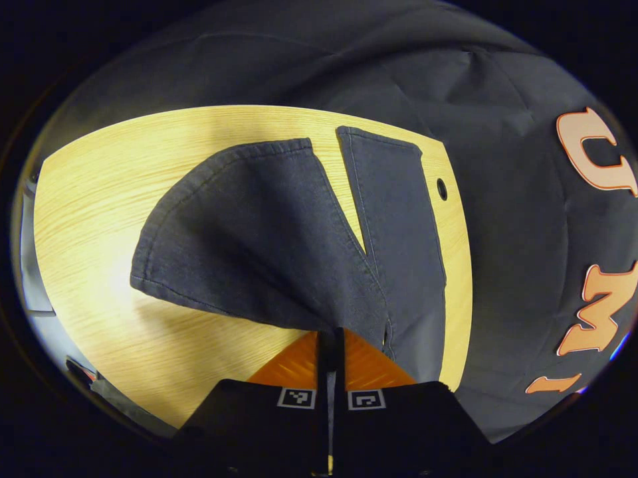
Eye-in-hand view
As far as I can tell, the point at (450, 324) is 18 inches from the camera.
The distance from the camera to the point at (251, 125) is 7 inches.
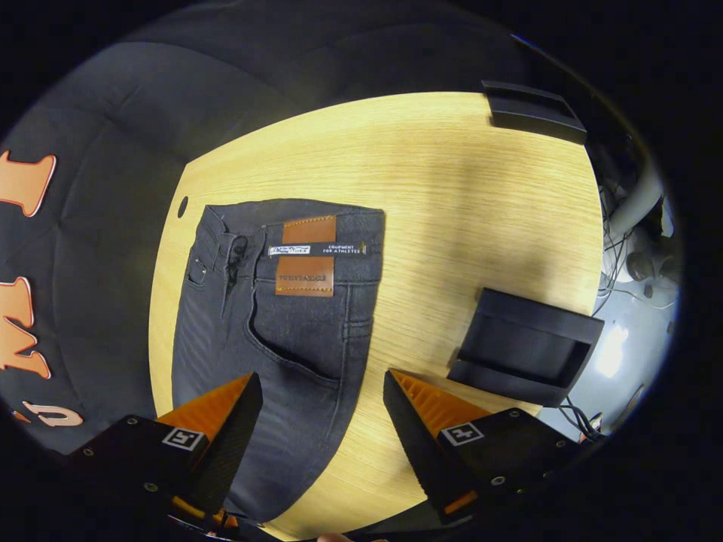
As far as I can tell, the point at (172, 130) is 14 inches from the camera.
The distance from the camera to the point at (218, 283) is 10 inches.
